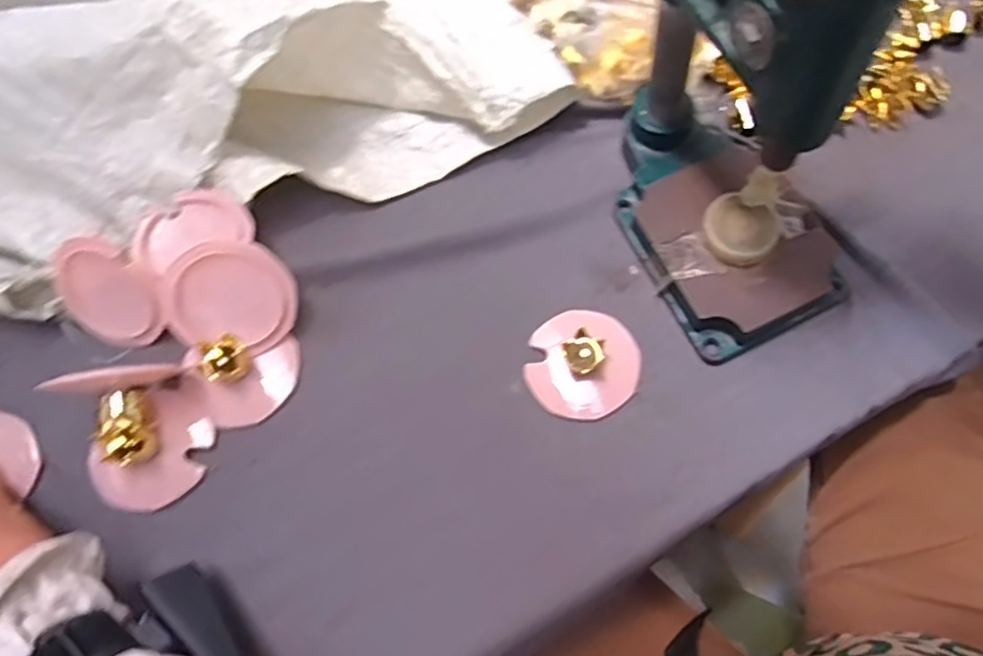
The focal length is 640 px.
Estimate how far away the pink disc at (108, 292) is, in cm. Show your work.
Endpoints: (56, 252), (160, 336)
Actual size ≈ 8.8 cm
Size in pixels = √((160 − 56)² + (336 − 252)²) = 134 px
Depth = focal length × actual size / size in pixels = 640 × 8.8 / 134 = 42.0 cm
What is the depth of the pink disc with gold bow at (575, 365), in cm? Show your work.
Endpoints: (523, 368), (641, 368)
Actual size ≈ 7.9 cm
Size in pixels = 641 − 523 = 118 px
Depth = focal length × actual size / size in pixels = 640 × 7.9 / 118 = 42.8 cm
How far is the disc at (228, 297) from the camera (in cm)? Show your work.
Endpoints: (159, 296), (298, 296)
Actual size ≈ 9.0 cm
Size in pixels = 298 − 159 = 139 px
Depth = focal length × actual size / size in pixels = 640 × 9.0 / 139 = 41.4 cm
